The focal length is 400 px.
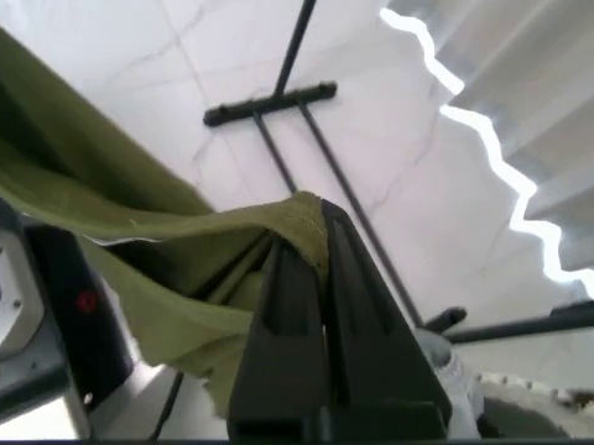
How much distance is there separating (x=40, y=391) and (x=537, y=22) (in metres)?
1.301

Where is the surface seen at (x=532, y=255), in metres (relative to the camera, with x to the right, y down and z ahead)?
(0.691, 0.097, 1.192)

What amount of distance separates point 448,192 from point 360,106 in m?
0.363

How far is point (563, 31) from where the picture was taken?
1.022 m

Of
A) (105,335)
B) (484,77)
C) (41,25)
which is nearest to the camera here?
(105,335)

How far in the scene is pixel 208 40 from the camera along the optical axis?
3.776 feet

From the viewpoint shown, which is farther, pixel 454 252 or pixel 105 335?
pixel 454 252

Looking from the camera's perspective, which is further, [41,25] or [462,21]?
[462,21]

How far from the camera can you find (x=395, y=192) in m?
1.133

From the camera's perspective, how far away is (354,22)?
1348mm

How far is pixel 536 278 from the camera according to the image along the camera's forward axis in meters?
1.164

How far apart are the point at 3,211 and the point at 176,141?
617mm

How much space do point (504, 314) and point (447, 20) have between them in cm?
92.9

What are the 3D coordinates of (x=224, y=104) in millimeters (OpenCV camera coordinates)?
(-199, -323, 1082)

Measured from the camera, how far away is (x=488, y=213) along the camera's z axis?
3.938ft

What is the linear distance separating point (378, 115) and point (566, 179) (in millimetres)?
546

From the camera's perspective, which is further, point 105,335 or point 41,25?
point 41,25

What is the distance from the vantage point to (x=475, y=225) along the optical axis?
1169mm

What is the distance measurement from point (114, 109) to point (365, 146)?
27.04 inches

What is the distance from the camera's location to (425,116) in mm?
1275

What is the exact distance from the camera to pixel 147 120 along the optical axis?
3.279 feet

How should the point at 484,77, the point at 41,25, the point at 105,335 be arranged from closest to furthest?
the point at 105,335 < the point at 41,25 < the point at 484,77

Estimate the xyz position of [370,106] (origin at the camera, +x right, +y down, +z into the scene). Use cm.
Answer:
(22.3, -35.3, 122.6)
